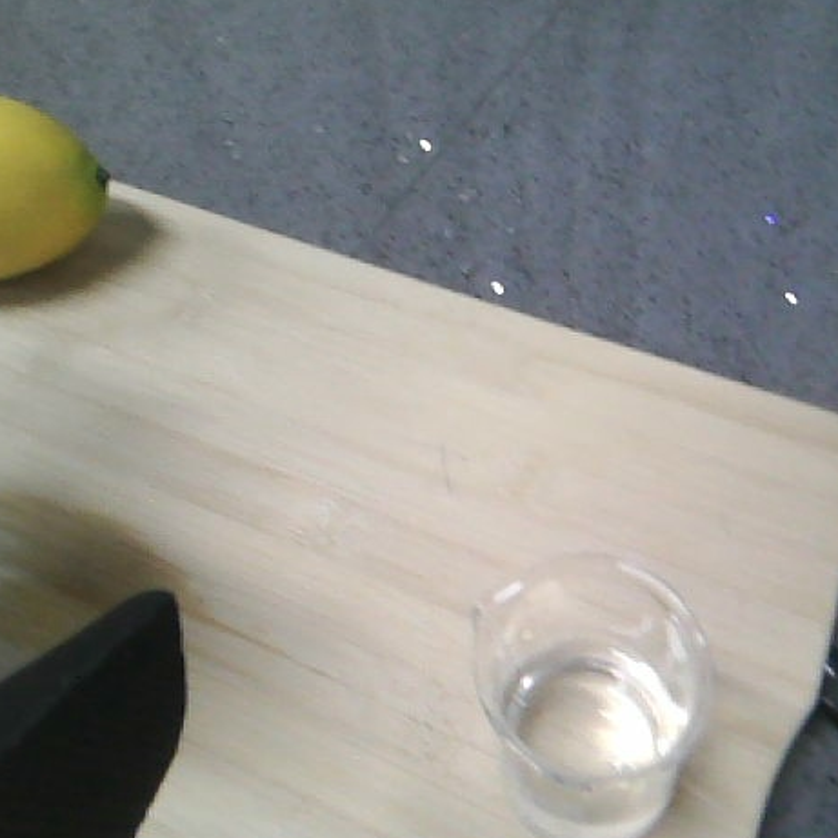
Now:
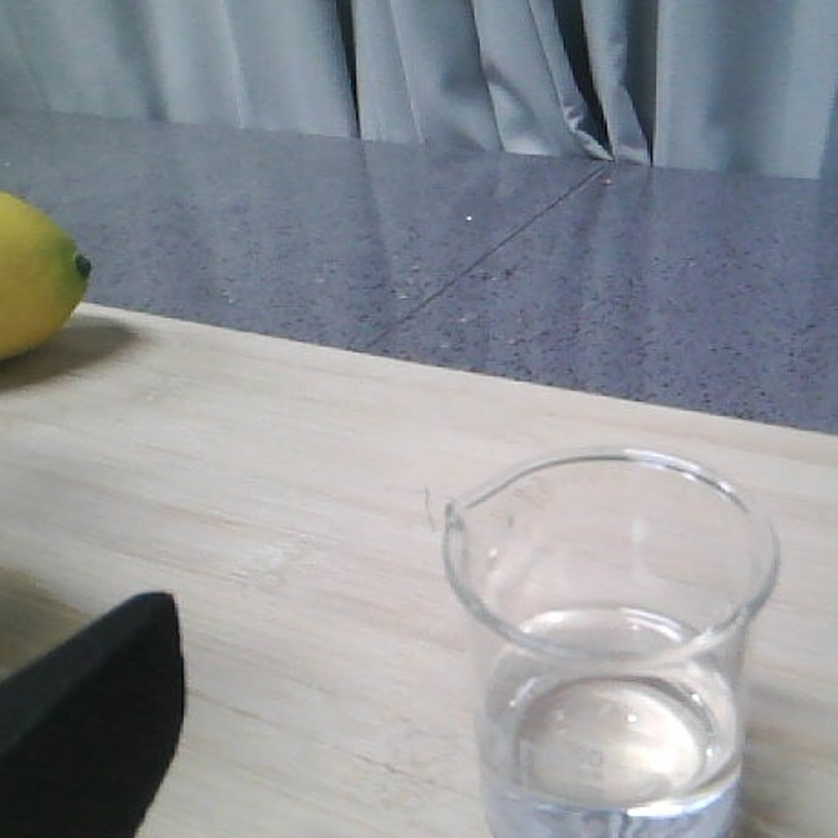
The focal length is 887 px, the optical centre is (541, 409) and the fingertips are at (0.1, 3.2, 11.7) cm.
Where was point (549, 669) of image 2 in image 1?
[544, 661]
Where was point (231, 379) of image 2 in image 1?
[256, 295]
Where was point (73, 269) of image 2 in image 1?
[94, 184]
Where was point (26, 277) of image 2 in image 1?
[54, 202]
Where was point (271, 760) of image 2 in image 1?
[342, 715]
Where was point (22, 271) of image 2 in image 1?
[50, 197]
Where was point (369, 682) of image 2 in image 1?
[408, 647]
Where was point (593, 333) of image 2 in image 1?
[589, 223]
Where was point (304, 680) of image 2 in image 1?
[358, 643]
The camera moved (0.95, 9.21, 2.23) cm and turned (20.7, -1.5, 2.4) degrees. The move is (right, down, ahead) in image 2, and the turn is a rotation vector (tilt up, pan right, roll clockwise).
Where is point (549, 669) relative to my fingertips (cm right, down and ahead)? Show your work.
Same point in image 1: (544, 661)
Lens distortion: small
With the camera's turn undone = (544, 661) rotated by (-20.7, 1.5, -2.4) degrees = (591, 1066)
Parallax in y = 1066 - 669 = 397 px
Pixels from centre = 1066 - 409 = 657 px
Depth = (focal length × move down - pixels from centre × move ahead) / parallax = (887 × 9.21 - 657 × 2.23) / 397 = (8169.27 - 1465.11) / 397 = 6704.16 / 397 = 16.9 cm
Right of the camera = (x - centre x) × depth / focal length = (549 - 541) × 16.9 / 887 = 0.2 cm
Down from the camera = (y - centre y) × depth / focal length = (669 - 409) × 16.9 / 887 = 5.0 cm
From the fingertips = (right, down, depth) - fingertips = (0.2, 5.0, 16.9) - (0.1, 3.2, 11.7) = (0.1, 1.8, 5.2) cm
Is that point where the fingertips would close? no
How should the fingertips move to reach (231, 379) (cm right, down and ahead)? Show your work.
Same point in image 1: (256, 295)
Lens distortion: small
With the camera's turn undone = (256, 295) rotated by (-20.7, 1.5, -2.4) degrees = (278, 631)
Parallax in y = 631 - 379 = 252 px
Pixels from centre = 631 - 409 = 222 px
Depth = (focal length × move down - pixels from centre × move ahead) / parallax = (887 × 9.21 - 222 × 2.23) / 252 = (8169.27 - 495.06) / 252 = 7674.21 / 252 = 30.5 cm
Right of the camera = (x - centre x) × depth / focal length = (231 - 541) × 30.5 / 887 = -10.7 cm
Down from the camera = (y - centre y) × depth / focal length = (379 - 409) × 30.5 / 887 = -1.0 cm
From the fingertips = (right, down, depth) - fingertips = (-10.7, -1.0, 30.5) - (0.1, 3.2, 11.7) = (-10.8, -4.2, 18.8) cm
Is that point where the fingertips would close? no
